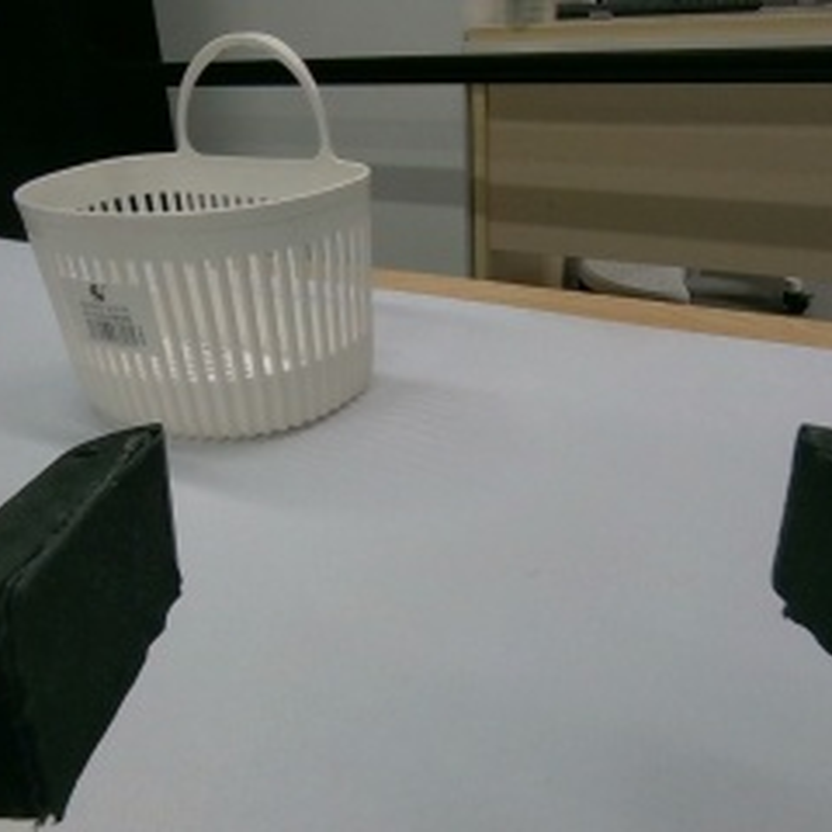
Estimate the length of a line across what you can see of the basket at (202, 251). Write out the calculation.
Actual size ≈ 13.8 cm
Edges: (55, 302), (366, 194)
Size in the image = √((366 - 55)² + (302 - 194)²) = 329 px
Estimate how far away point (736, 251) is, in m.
1.352
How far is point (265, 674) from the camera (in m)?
0.210
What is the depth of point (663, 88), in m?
1.272
